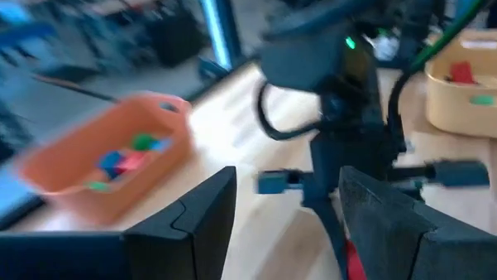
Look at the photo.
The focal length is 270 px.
What's the distance from my viewpoint to the red block at (x=121, y=166)?
Answer:
The estimated depth of the red block at (x=121, y=166) from the camera is 38.0 cm.
How far off is the orange bin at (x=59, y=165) from the hand's fingertips?
Answer:
From the fingertips, the distance to the orange bin comes to 40.2 cm.
Are the gripper fingertips closer than 50 cm to the green block at (x=142, y=142)? Answer yes or no.
Answer:
Yes
Identify whether the red block at (x=121, y=166) is left or right of the gripper in the image.
Answer:
Aligning the TCP with the red block at (x=121, y=166) requires a shift to the left.
